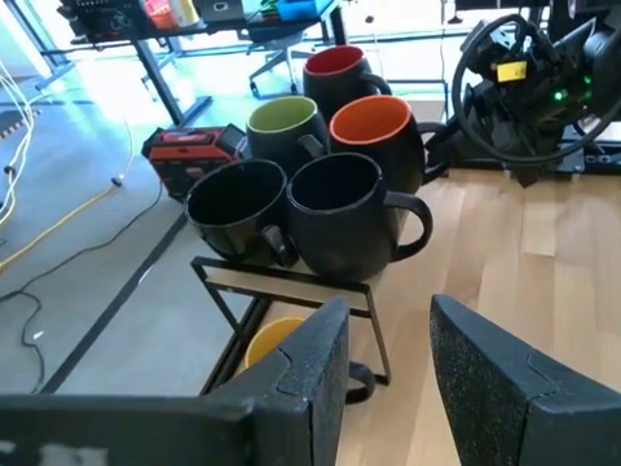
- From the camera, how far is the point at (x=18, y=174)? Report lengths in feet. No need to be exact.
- 10 feet
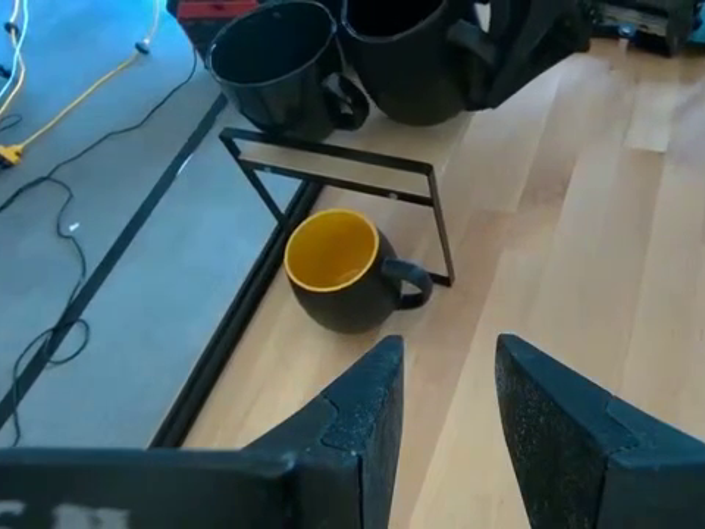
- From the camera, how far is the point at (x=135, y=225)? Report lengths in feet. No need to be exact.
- 6 feet
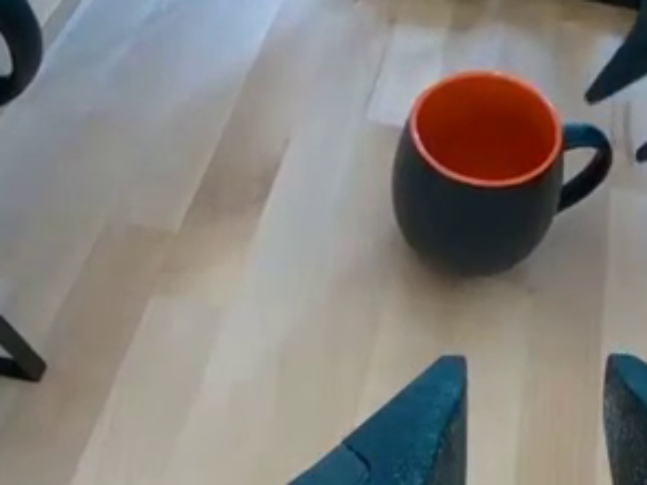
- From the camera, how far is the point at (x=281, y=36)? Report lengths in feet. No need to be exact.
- 2 feet
